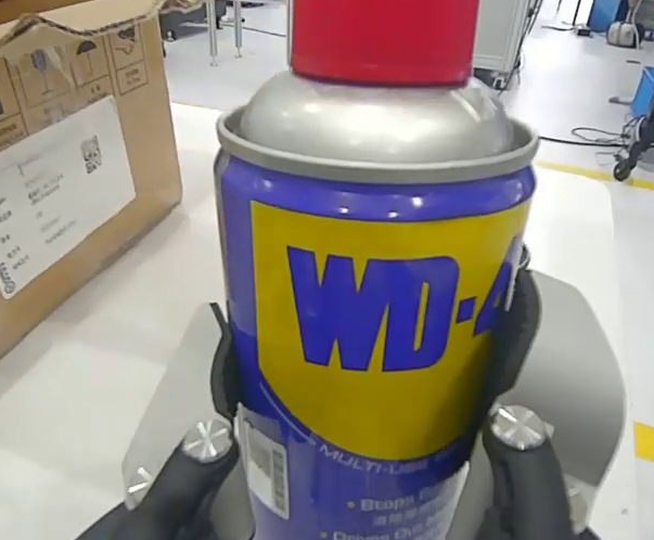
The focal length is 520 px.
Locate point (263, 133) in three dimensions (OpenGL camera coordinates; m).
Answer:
(-0.011, 0.023, -0.089)

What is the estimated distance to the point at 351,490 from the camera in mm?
104

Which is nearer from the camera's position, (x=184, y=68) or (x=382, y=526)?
(x=382, y=526)

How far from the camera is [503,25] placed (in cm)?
313.1

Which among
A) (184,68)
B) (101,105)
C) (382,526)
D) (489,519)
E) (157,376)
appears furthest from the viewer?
(184,68)

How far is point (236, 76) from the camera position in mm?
3249

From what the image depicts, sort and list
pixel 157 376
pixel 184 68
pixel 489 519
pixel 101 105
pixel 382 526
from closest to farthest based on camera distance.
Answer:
1. pixel 489 519
2. pixel 382 526
3. pixel 157 376
4. pixel 101 105
5. pixel 184 68

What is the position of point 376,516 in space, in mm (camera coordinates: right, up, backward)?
(10, -52, -106)

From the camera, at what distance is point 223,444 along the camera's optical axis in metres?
0.083

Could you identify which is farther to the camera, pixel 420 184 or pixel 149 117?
pixel 149 117

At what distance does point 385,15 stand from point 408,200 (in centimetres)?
2.8

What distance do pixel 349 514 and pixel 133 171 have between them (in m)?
0.335

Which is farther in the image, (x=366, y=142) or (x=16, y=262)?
(x=16, y=262)

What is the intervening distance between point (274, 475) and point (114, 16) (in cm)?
15.8

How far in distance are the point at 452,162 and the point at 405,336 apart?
0.099ft

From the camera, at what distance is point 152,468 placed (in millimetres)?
83

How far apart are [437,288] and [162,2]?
173 mm

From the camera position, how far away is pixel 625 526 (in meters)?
0.217

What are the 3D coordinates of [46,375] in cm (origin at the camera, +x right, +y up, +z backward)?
(-15.7, -5.9, -28.8)

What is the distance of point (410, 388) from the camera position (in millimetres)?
94

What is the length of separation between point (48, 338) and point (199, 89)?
2.957 m

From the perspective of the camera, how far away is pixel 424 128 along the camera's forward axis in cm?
8.3

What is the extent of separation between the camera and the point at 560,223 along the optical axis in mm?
433
